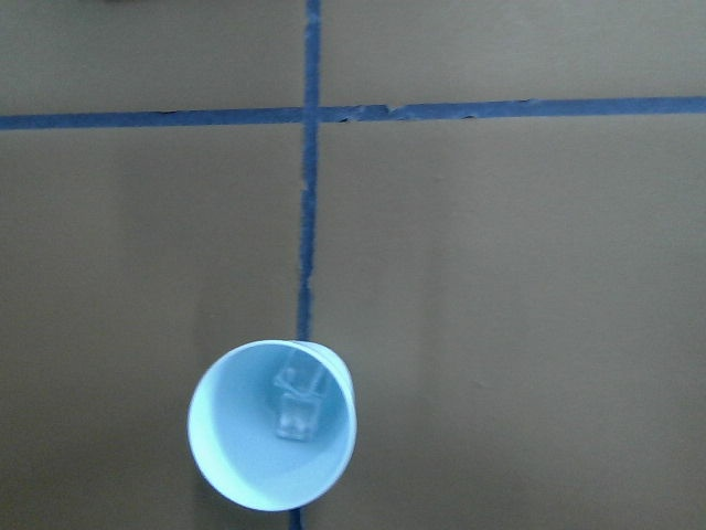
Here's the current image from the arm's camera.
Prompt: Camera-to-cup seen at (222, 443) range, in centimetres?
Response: About 25.6 cm

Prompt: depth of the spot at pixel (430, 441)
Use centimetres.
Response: About 30.5 cm

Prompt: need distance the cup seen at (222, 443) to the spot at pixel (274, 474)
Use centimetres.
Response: About 3.1 cm

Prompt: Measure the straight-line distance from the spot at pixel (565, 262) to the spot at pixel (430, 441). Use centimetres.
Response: About 13.3 cm

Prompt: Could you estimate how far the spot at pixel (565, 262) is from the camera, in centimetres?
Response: About 30.0 cm

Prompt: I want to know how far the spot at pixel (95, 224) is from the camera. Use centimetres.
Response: About 33.2 cm

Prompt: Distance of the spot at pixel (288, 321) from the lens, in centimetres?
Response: About 31.7 cm

